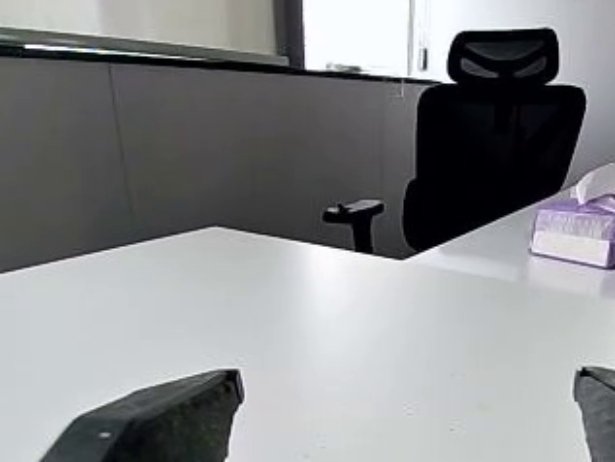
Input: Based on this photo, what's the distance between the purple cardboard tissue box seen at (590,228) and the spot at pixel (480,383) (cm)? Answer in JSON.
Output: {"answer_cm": 34.4}
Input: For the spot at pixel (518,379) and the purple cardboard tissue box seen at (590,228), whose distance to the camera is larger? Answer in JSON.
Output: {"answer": "purple cardboard tissue box seen at (590,228)"}
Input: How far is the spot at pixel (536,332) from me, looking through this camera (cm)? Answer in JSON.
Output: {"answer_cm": 43.3}
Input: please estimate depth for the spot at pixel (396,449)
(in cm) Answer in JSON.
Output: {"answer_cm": 28.4}
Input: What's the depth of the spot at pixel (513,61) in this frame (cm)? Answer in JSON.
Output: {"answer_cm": 164.6}
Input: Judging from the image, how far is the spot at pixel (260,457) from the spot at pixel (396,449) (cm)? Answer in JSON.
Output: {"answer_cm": 6.9}
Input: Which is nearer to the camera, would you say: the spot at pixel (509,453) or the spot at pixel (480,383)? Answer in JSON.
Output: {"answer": "spot at pixel (509,453)"}
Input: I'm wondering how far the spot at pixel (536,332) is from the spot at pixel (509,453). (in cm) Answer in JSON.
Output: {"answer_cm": 17.8}
